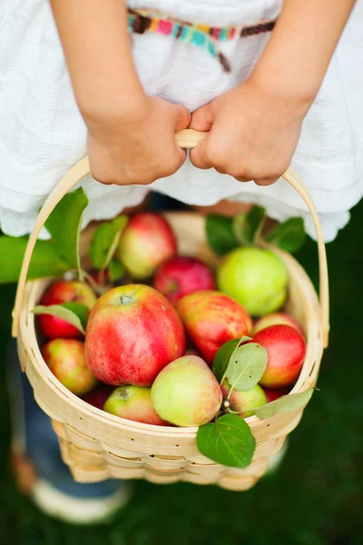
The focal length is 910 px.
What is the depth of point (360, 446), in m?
1.025
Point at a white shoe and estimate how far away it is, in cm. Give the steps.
Location: (77, 504)
Opposite edges: (32, 499), (124, 504)
Size in pixels = sqrt((124 - 32)**2 + (504 - 499)**2) = 92 px
Physical size ~ 9.9 cm
Distance = focal length * physical size / size in pixels = 910 * 9.9 / 92 = 97.9 cm
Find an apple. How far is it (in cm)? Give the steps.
Location: (132, 335)
Opposite edges: (101, 381), (161, 293)
Size in pixels = sqrt((161 - 101)**2 + (381 - 293)**2) = 107 px
Physical size ~ 8.4 cm
Distance = focal length * physical size / size in pixels = 910 * 8.4 / 107 = 71.4 cm
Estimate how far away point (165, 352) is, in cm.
72.0
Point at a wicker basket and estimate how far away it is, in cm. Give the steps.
Location: (160, 443)
Opposite edges: (59, 440), (326, 269)
Size in pixels = sqrt((326 - 59)**2 + (440 - 269)**2) = 317 px
Physical size ~ 24.8 cm
Distance = focal length * physical size / size in pixels = 910 * 24.8 / 317 = 71.2 cm
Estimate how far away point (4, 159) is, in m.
0.717
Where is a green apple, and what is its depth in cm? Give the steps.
Location: (186, 392)
Opposite edges: (175, 360), (199, 425)
Size in pixels = sqrt((199 - 175)**2 + (425 - 360)**2) = 69 px
Physical size ~ 5.3 cm
Distance = focal length * physical size / size in pixels = 910 * 5.3 / 69 = 69.9 cm
